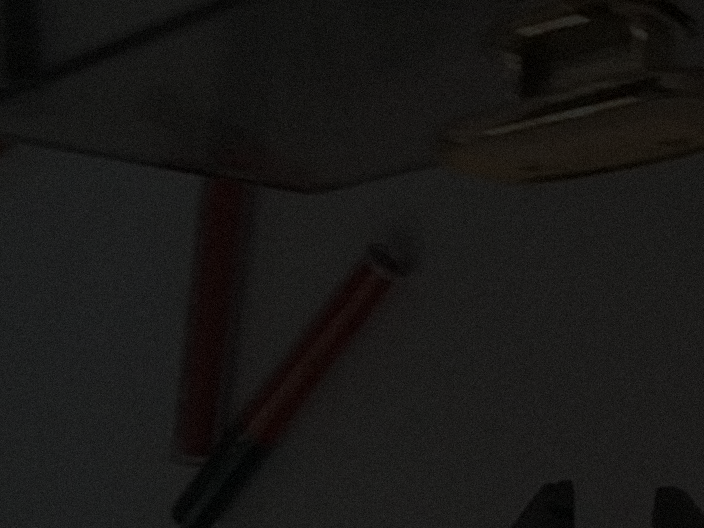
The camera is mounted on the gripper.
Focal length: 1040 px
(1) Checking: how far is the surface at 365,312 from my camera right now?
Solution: 0.283 metres
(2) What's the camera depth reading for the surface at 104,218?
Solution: 0.372 metres
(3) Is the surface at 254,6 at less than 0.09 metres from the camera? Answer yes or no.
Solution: no
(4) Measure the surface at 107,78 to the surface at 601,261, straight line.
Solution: 0.135 metres
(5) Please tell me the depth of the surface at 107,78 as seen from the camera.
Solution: 0.139 metres
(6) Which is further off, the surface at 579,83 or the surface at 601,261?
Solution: the surface at 601,261
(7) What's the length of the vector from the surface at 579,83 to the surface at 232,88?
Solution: 0.047 metres
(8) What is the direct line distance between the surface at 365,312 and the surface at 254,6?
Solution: 0.169 metres
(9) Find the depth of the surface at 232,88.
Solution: 0.143 metres
